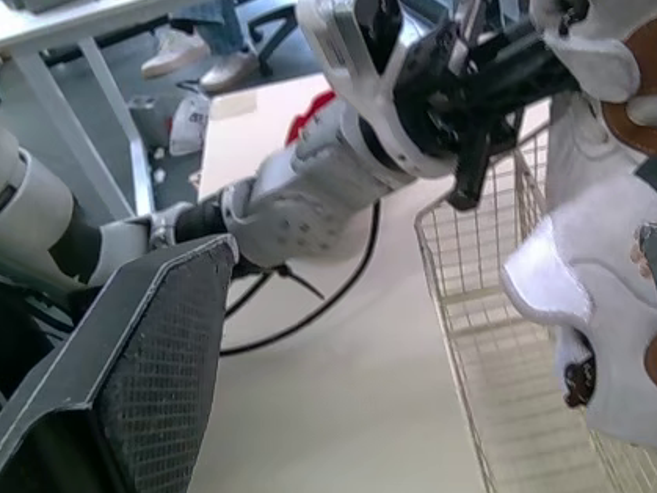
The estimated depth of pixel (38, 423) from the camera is 6.3 centimetres.
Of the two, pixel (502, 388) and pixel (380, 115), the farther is pixel (502, 388).
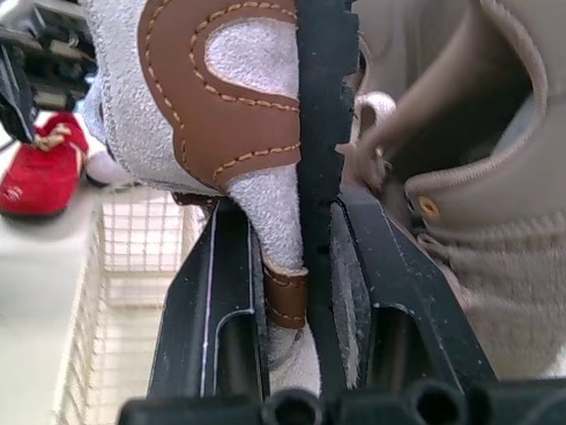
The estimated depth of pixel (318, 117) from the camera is 7.5 centimetres.
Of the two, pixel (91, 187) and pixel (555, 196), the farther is pixel (91, 187).
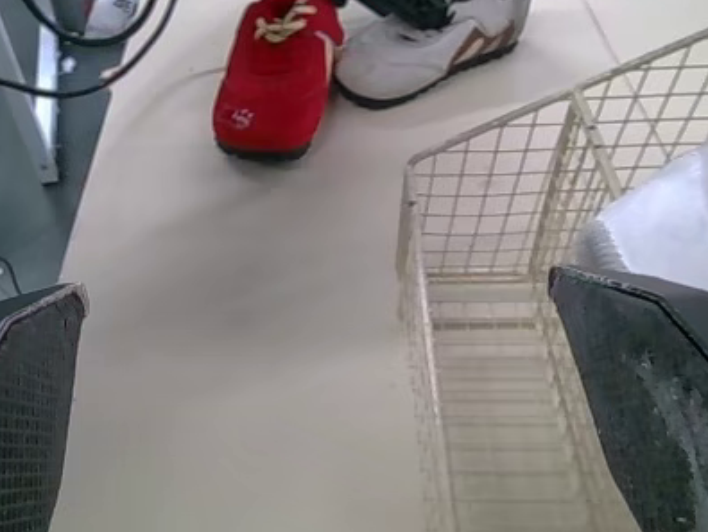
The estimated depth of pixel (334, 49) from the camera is 49.0 centimetres.
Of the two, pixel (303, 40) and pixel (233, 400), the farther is pixel (303, 40).
